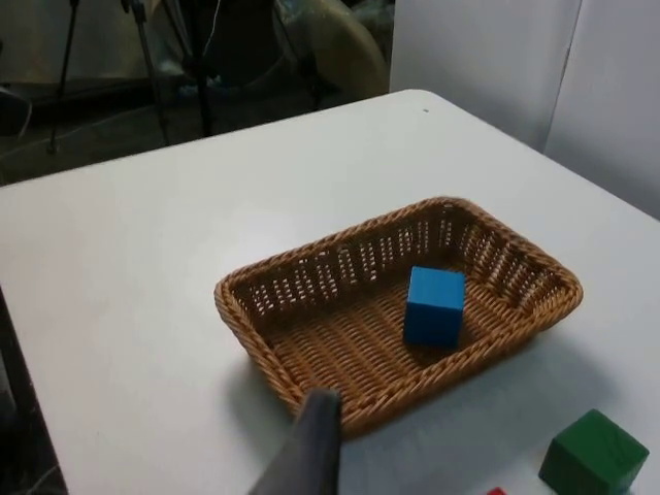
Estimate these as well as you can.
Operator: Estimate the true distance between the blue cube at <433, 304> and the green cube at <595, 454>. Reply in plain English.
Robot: Measured in 3D, the distance from the blue cube at <433, 304> to the green cube at <595, 454> is 17 cm.
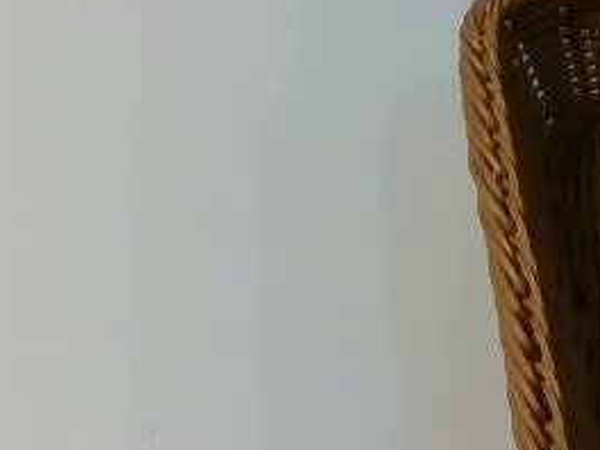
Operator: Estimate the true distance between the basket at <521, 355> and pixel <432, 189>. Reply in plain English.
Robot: Measured in 3D, the distance from the basket at <521, 355> to pixel <432, 189> is 15 cm.
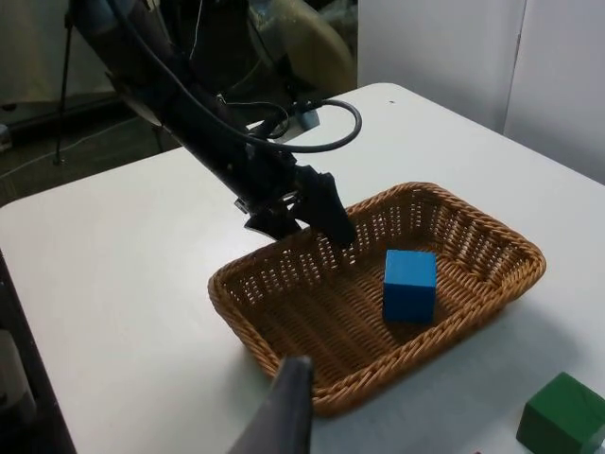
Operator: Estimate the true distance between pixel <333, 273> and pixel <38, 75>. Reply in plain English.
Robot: Measured in 3D, the distance from pixel <333, 273> to pixel <38, 75> is 218 cm.
